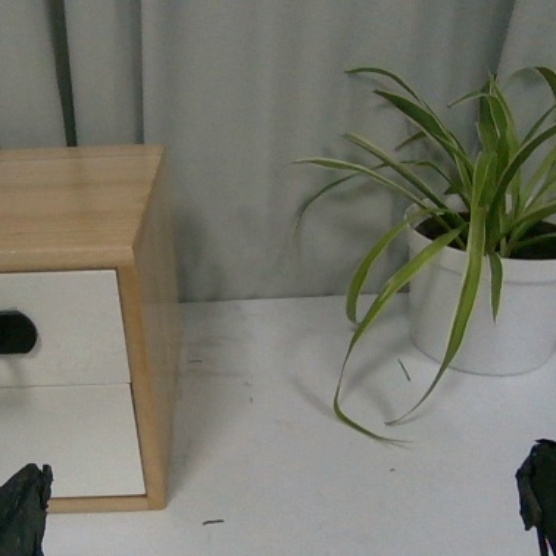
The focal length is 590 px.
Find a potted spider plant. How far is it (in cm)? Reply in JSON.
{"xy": [475, 247], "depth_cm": 48.3}
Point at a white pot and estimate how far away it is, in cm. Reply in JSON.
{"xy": [542, 287], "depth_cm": 51.2}
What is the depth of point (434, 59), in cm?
57.6
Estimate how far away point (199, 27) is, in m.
0.550
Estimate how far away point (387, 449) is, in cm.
49.7
